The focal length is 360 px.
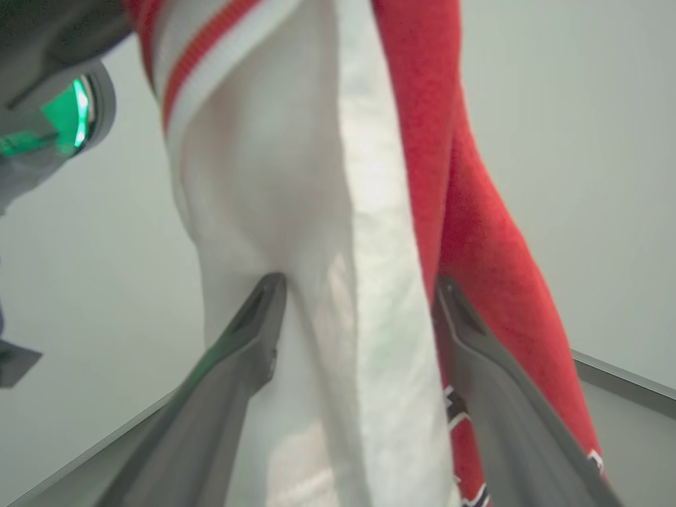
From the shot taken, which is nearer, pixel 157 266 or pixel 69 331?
pixel 69 331

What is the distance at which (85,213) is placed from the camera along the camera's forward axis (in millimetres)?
471

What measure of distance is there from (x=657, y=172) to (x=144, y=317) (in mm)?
764

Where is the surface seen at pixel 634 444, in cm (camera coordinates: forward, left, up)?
(56.0, -48.1, -31.1)

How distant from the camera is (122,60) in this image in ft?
1.46

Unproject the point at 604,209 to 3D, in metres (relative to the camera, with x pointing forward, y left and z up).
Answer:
(0.516, -0.389, 0.064)

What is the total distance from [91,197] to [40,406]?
0.991 feet

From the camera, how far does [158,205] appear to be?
0.54 metres

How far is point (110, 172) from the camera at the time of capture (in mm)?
480

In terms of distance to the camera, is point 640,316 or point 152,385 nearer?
point 640,316

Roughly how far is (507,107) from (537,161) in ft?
0.31

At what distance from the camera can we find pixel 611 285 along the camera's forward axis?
21.71 inches

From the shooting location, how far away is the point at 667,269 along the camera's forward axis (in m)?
0.49

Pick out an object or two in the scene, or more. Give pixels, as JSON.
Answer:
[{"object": "red garment", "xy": [484, 235]}]

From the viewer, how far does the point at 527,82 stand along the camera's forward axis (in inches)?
20.17

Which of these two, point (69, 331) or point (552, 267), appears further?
point (552, 267)

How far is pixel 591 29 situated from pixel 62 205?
0.70 m

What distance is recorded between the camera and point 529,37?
19.11 inches
